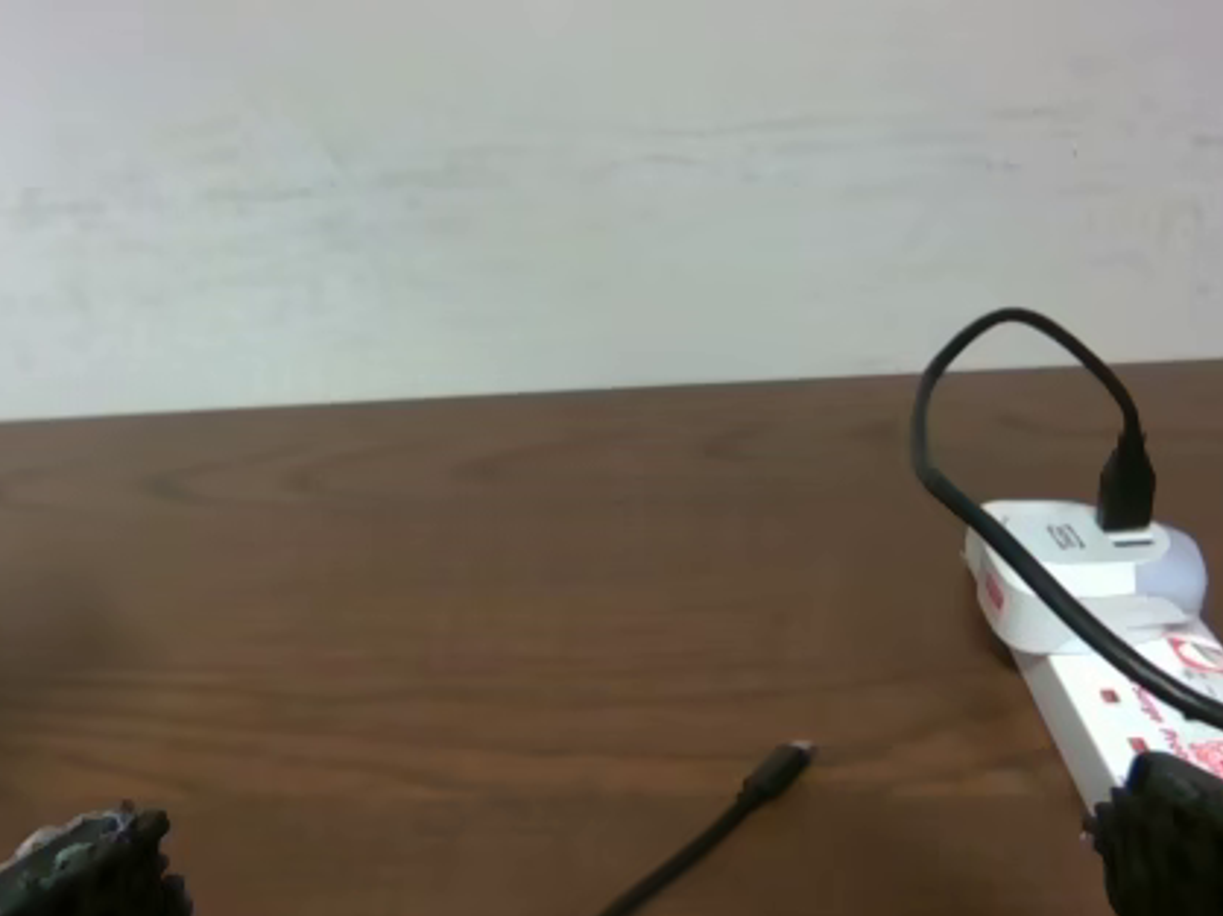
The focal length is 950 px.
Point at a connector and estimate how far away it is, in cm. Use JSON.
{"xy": [1127, 481], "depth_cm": 31.6}
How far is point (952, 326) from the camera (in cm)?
58.2
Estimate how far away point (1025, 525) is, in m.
0.333
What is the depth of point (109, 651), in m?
0.413
